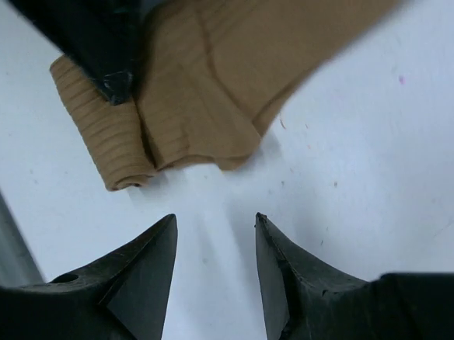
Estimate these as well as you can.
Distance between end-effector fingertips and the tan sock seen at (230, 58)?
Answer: 9.3 cm
